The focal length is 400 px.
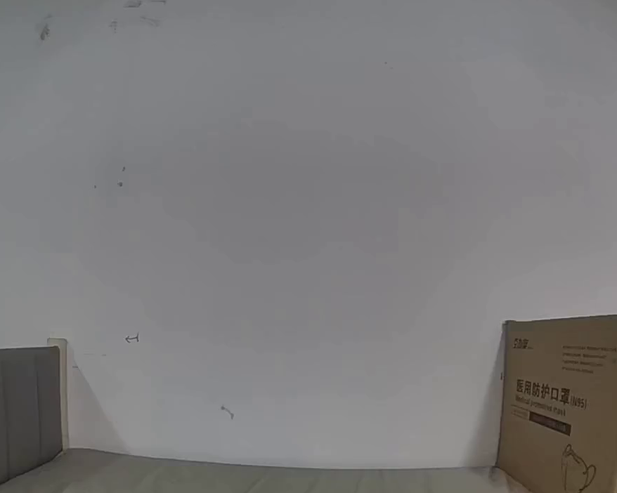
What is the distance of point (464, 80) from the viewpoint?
144.7 centimetres

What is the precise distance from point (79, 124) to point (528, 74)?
71.48 inches

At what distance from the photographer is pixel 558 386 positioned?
890 millimetres

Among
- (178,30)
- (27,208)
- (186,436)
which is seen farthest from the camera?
(178,30)

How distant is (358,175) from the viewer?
1348 mm

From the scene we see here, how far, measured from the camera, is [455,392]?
47.26 inches

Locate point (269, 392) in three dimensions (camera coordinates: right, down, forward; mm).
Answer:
(-120, 455, 1187)

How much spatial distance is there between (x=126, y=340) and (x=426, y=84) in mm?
1420

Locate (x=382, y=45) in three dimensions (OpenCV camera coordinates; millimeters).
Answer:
(298, -808, 1474)

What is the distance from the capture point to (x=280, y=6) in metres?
1.516

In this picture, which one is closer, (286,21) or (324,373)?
(324,373)

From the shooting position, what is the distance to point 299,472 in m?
1.050

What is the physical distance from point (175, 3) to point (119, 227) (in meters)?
1.050

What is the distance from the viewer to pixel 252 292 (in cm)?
125.5

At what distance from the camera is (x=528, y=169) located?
1.371 meters

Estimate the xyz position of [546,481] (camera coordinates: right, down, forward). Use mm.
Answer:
(666, 589, 828)

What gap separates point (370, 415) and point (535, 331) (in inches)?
22.76

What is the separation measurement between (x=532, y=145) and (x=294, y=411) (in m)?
1.316

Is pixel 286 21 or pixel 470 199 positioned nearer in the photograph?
pixel 470 199

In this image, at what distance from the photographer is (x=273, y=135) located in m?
1.374

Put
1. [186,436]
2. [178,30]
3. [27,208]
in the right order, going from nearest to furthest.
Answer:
1. [186,436]
2. [27,208]
3. [178,30]

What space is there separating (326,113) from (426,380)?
97.4 cm
